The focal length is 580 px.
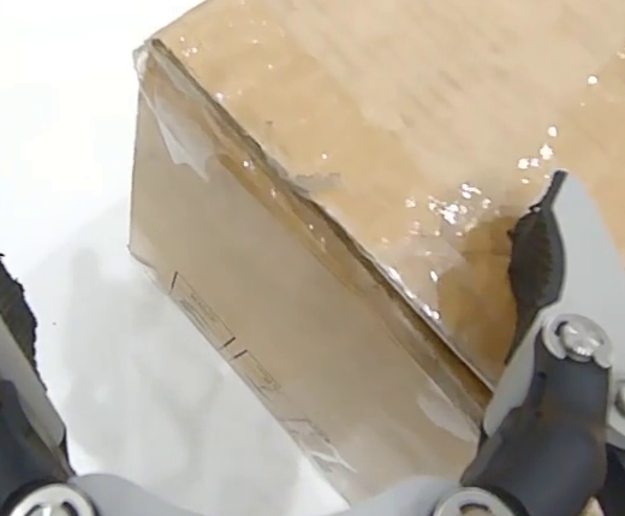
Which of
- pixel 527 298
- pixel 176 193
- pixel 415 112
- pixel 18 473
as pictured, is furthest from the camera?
pixel 176 193

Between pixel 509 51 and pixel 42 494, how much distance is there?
143 mm

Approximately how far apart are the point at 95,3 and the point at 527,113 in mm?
248

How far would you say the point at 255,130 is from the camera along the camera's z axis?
119 millimetres

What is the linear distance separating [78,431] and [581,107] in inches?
8.45

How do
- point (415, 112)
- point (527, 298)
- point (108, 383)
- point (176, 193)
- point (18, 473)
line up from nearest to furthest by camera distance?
point (18, 473)
point (527, 298)
point (415, 112)
point (176, 193)
point (108, 383)

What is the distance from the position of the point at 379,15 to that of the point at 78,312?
18.1cm

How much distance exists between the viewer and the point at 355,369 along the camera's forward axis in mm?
163

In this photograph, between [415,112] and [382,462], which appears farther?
[382,462]

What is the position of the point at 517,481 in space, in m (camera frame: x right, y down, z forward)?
(0.024, 0.026, 0.074)

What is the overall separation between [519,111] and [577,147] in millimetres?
18

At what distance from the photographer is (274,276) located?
0.159 metres

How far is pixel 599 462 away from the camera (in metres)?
0.079

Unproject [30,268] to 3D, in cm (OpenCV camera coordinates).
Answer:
(-12.3, 0.6, 24.6)

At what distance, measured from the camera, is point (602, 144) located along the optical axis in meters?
0.153

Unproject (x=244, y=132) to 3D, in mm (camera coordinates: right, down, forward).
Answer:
(-14, -26, 119)

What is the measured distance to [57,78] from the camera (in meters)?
0.272

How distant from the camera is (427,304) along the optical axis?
12.1 centimetres

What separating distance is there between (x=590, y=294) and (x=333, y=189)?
0.051 metres

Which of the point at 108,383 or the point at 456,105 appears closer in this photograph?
the point at 456,105

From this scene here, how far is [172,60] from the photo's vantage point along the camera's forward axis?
118 millimetres

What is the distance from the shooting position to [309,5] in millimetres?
133

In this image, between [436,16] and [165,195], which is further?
[165,195]
